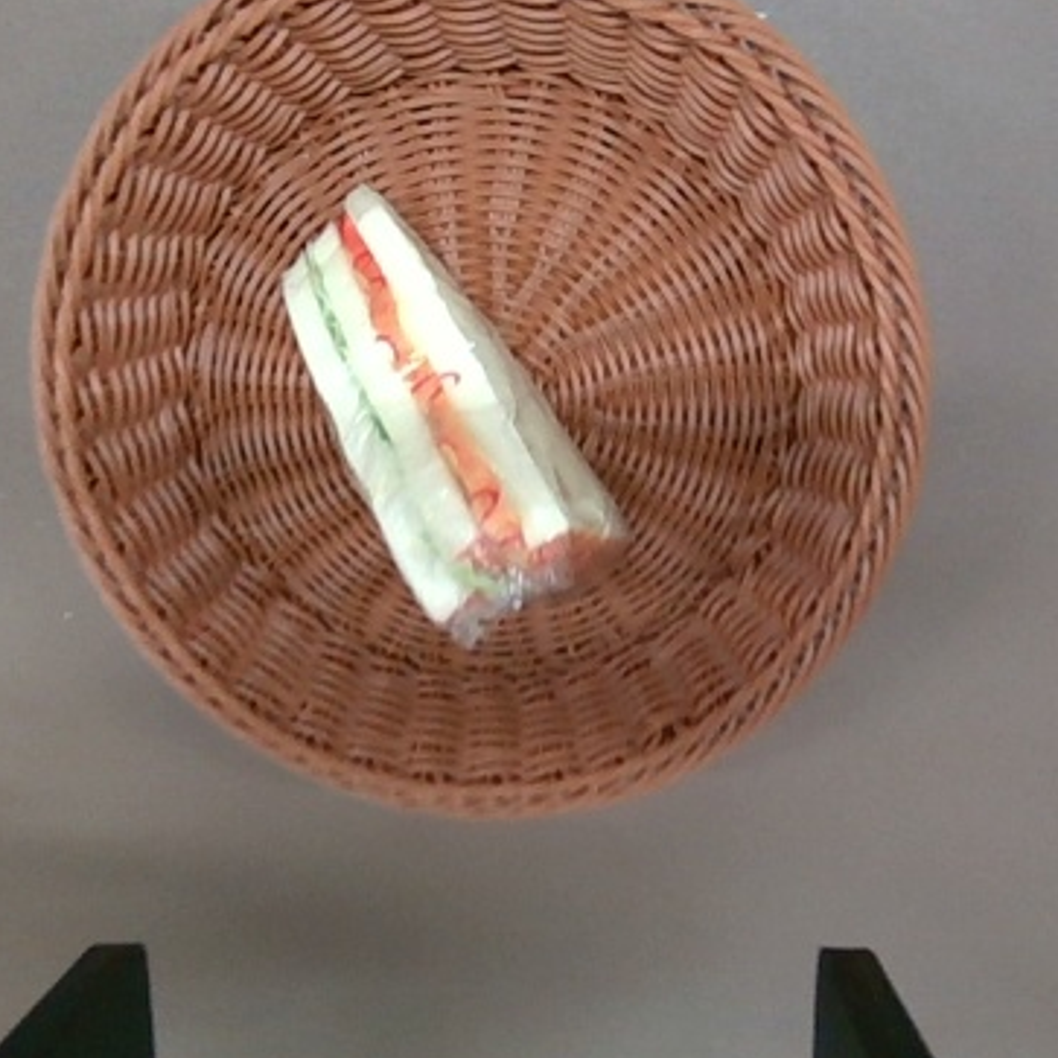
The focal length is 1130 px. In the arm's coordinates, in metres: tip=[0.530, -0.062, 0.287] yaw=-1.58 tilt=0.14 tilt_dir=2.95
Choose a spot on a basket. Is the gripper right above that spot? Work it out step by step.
Basket: at (785, 190)
Going straight down, the gripper lands at: (558, 515)
Offset right in the picture ≈ 0.076 m
Offset up in the picture ≈ 0.116 m
Picture right, in the arm's axes = (cos(yaw), sin(yaw)) = (cos(-1.58), sin(-1.58)) = (-0.009, -1.000)
Picture up, in the arm's axes = (-sin(yaw), cos(yaw)) = (1.000, -0.009)
Move = offset right × picture right + offset up × picture up = 0.076 × (-0.009, -1.000) + 0.116 × (1.000, -0.009) = (0.115, -0.077) m
New position = tip + move = (0.530, -0.062) + (0.115, -0.077) = (0.645, -0.139) m
Distance to move = √(0.115² + (-0.077)²) = 0.138 m
Lined up (within 0.02 m)? 0.138 ≥ 0.02, so no
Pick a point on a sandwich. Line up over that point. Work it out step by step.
Sandwich: at (441, 421)
Going straight down, the gripper lands at: (558, 515)
Offset right in the picture ≈ -0.029 m
Offset up in the picture ≈ 0.052 m
Picture right, in the arm's axes = (cos(yaw), sin(yaw)) = (cos(-1.58), sin(-1.58)) = (-0.009, -1.000)
Picture up, in the arm's axes = (-sin(yaw), cos(yaw)) = (1.000, -0.009)
Move = offset right × picture right + offset up × picture up = -0.029 × (-0.009, -1.000) + 0.052 × (1.000, -0.009) = (0.052, 0.029) m
New position = tip + move = (0.530, -0.062) + (0.052, 0.029) = (0.582, -0.033) m
Distance to move = √(0.052² + 0.029²) = 0.060 m
Lined up already (within 0.02 m)? 0.060 ≥ 0.02, so no
